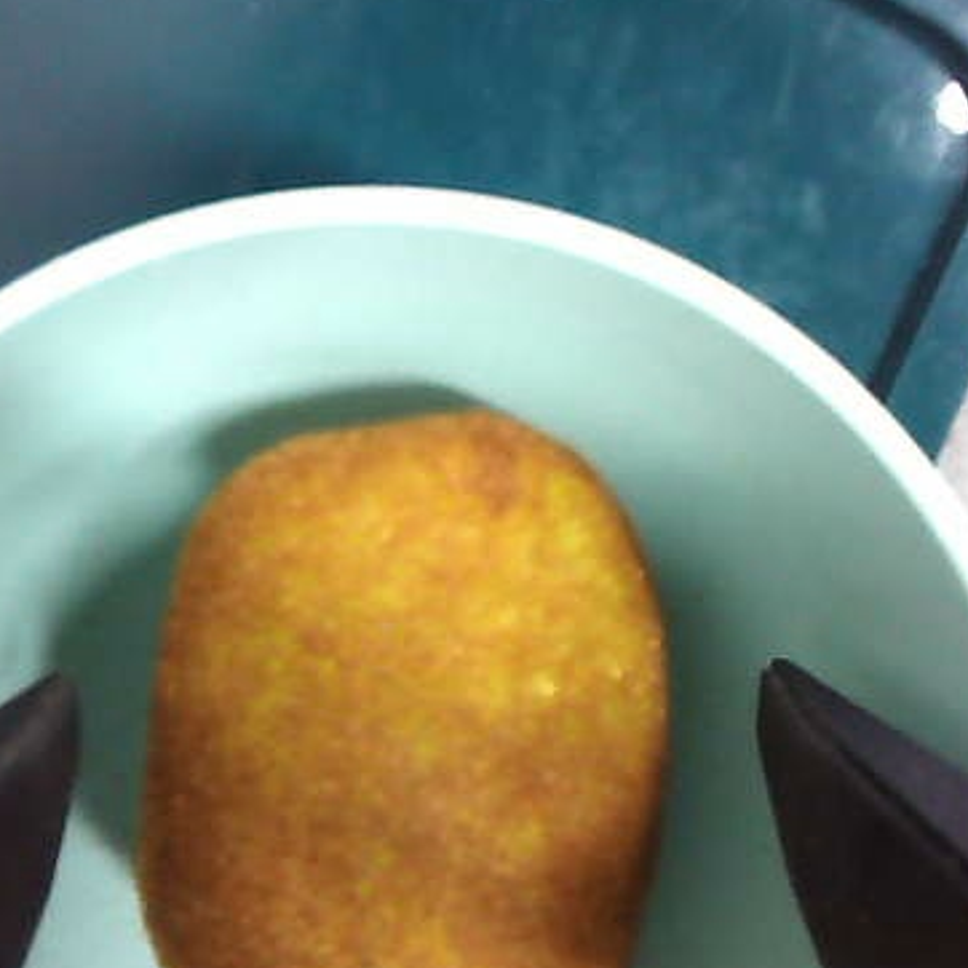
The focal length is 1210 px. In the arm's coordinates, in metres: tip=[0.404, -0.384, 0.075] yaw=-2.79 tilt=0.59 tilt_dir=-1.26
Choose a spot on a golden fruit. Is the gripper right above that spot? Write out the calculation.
Golden fruit: pixel (405, 728)
Going straight down, the gripper lands at: (433, 702)
Offset right in the image ≈ -0.003 m
Offset up in the image ≈ -0.003 m
Image right, in the arm's axes = (cos(yaw), sin(yaw)) = (cos(-2.79), sin(-2.79)) = (-0.939, -0.344)
Image up, in the arm's axes = (-sin(yaw), cos(yaw)) = (0.344, -0.939)
Move = offset right × image right + offset up × image up = -0.003 × (-0.939, -0.344) + (-0.003) × (0.344, -0.939) = (0.002, 0.004) m
Target = tip + move = (0.404, -0.384) + (0.002, 0.004) = (0.406, -0.380) m
Distance to move = √(0.002² + 0.004²) = 0.004 m
Lined up (within 0.02 m)? 0.004 < 0.02, so yes
